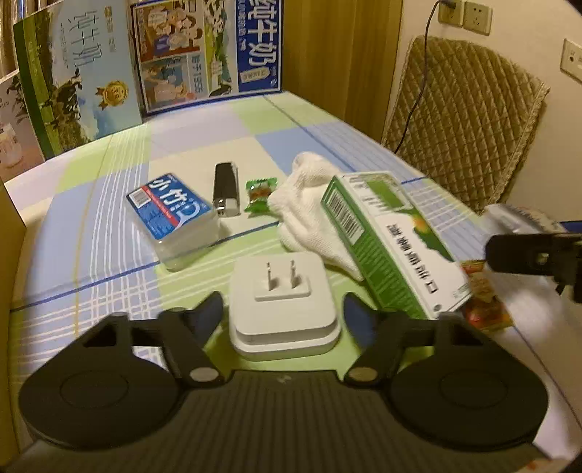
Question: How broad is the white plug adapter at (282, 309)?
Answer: around 5.8 cm

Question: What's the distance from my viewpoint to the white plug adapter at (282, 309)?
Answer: around 14.3 cm

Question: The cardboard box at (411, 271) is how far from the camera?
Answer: around 14.1 cm

